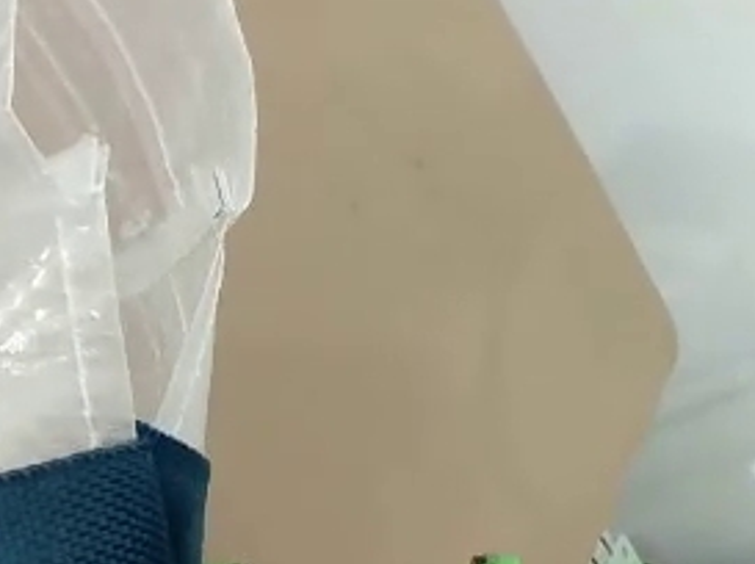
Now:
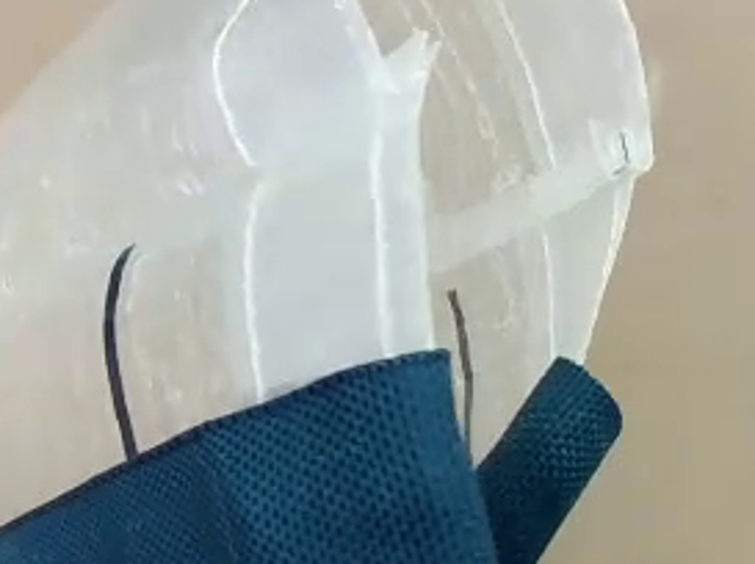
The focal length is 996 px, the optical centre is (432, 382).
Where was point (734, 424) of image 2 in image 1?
[383, 426]
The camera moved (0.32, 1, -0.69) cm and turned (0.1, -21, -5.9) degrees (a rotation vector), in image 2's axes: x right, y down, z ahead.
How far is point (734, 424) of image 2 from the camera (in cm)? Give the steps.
Match in image 1: (383, 426)
Lens distortion: too large to triangulate
Depth by eye ≈ 52.0 cm
